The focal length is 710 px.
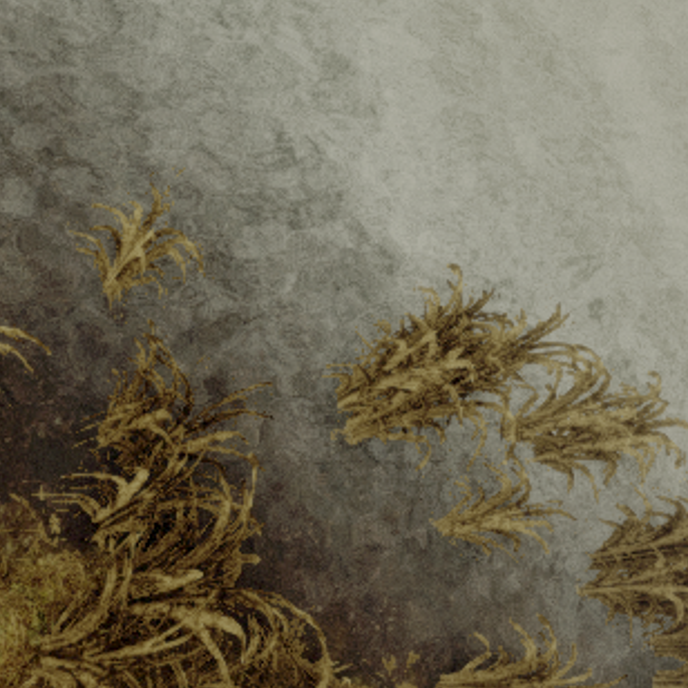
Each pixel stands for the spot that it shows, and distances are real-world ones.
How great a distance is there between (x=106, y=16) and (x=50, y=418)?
386cm

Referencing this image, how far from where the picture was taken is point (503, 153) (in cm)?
912

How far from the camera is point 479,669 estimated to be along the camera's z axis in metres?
6.18

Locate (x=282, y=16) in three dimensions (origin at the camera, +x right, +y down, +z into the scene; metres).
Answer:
(-0.70, -3.69, 7.71)

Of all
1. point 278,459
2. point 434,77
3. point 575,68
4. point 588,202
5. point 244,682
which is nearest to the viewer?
point 244,682

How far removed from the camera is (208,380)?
5.68m

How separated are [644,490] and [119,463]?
5864 mm

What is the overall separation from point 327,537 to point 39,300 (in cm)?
287

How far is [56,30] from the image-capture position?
5994mm

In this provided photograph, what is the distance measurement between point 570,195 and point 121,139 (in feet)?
20.1

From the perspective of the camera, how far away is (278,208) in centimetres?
671

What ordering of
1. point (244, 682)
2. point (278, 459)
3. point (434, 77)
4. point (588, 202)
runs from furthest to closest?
point (588, 202)
point (434, 77)
point (278, 459)
point (244, 682)

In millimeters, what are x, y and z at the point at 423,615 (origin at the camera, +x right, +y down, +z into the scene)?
(624, 2177, 6062)

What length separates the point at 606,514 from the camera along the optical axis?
7.73 meters

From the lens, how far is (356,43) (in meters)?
8.27

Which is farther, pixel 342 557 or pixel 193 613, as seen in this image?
pixel 342 557

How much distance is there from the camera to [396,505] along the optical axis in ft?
20.6

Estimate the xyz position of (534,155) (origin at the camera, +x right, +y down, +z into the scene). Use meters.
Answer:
(2.52, -2.55, 9.50)

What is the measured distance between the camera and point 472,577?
6473 millimetres

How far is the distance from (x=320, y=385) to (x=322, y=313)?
0.70 m

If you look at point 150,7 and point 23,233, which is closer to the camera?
point 23,233

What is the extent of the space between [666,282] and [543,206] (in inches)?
90.4

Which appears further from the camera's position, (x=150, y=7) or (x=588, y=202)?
(x=588, y=202)
